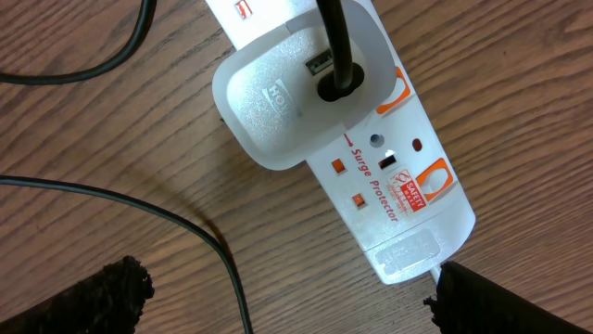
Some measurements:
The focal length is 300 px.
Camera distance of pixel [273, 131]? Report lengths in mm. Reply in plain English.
That's 123 mm.
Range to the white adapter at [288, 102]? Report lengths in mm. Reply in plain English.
I'd say 118 mm.
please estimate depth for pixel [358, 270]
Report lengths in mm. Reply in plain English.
Looks like 205 mm.
